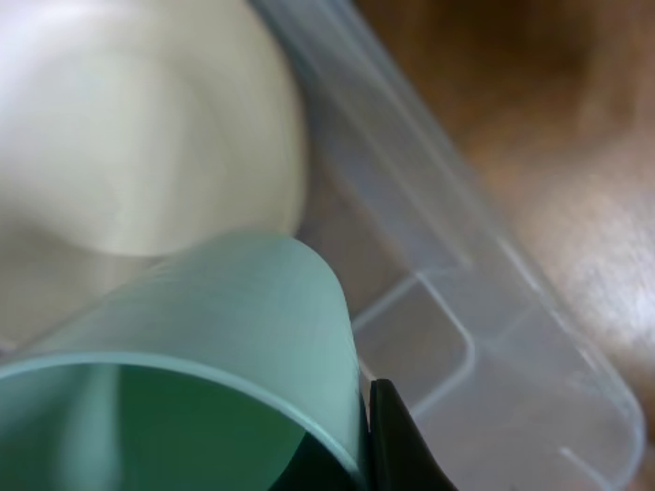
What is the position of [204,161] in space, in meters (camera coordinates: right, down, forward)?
(-0.072, -0.050, 0.269)

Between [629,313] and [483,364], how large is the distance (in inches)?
4.63

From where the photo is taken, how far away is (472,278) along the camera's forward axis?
0.986 ft

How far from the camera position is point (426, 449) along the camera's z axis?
64mm

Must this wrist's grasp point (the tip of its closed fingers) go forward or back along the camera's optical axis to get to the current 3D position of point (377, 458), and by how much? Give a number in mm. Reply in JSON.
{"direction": "back", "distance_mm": 30}

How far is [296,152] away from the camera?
0.776 ft

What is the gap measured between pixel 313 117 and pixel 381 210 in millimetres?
76

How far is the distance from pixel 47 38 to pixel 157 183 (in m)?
0.091

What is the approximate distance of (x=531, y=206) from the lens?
302 mm

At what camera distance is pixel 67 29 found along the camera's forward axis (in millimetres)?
248

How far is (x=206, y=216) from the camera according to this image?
10.68 inches

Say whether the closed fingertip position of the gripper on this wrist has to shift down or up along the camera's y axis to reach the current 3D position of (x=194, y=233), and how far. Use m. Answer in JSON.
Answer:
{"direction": "up", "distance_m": 0.041}

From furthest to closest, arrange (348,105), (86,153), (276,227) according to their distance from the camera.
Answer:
(348,105), (86,153), (276,227)

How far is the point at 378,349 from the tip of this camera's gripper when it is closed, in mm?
208

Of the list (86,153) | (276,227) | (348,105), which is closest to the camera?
(276,227)

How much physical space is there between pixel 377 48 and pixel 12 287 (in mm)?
261

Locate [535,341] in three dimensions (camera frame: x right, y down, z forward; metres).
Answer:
(0.148, 0.069, 0.302)

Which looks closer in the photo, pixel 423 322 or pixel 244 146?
pixel 244 146

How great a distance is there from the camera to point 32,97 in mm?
259

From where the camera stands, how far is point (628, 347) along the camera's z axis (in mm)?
305

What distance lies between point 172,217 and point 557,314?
0.267 metres

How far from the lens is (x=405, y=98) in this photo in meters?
0.298

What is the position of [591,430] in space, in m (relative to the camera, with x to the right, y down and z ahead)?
(0.193, 0.135, 0.304)

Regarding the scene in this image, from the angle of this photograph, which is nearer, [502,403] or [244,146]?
[244,146]

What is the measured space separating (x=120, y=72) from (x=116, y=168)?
0.054m

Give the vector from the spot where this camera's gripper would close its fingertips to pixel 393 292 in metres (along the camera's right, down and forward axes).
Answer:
(0.038, -0.002, 0.204)
